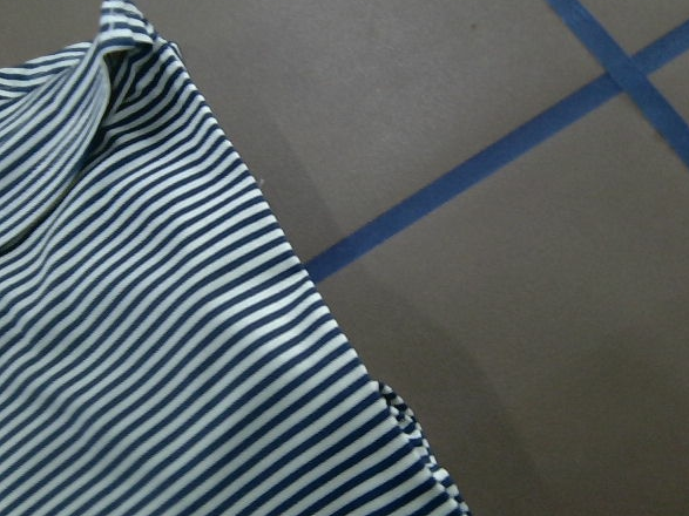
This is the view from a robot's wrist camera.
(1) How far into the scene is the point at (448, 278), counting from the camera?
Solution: I'd estimate 209 mm.
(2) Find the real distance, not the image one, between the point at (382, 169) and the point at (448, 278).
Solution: ~52 mm
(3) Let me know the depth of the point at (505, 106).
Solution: It's roughly 217 mm from the lens.
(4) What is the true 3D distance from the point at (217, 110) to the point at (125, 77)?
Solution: Somewhere around 40 mm.
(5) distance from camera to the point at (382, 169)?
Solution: The depth is 222 mm.
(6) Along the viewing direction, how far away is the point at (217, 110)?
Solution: It's 242 mm away.
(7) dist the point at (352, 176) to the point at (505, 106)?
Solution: Close to 67 mm.
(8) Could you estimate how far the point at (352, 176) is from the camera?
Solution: Approximately 224 mm.
